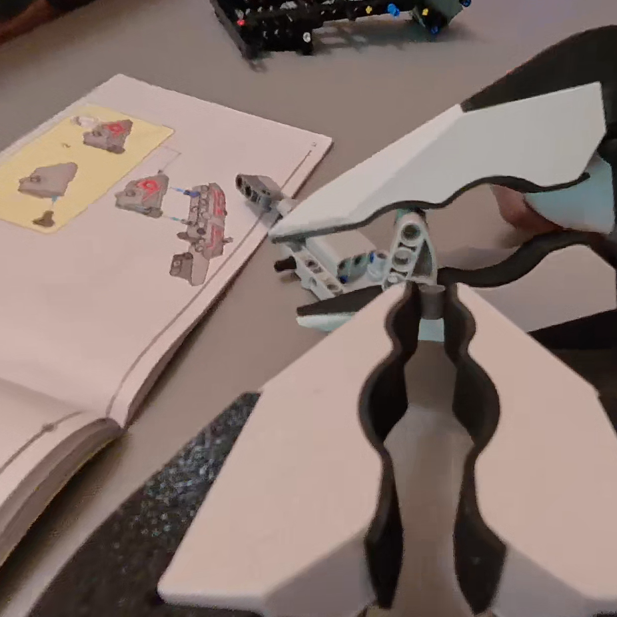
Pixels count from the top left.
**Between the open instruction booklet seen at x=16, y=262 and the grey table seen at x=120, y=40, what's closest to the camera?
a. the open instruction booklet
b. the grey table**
a

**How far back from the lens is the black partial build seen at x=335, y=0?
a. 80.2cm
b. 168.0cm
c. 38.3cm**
c

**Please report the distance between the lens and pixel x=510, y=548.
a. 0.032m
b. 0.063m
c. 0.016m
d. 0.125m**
b

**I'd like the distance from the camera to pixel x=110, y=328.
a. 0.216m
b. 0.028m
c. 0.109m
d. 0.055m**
a

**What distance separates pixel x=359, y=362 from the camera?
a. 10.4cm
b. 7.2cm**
a

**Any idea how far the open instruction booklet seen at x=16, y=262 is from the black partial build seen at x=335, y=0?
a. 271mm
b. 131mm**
a

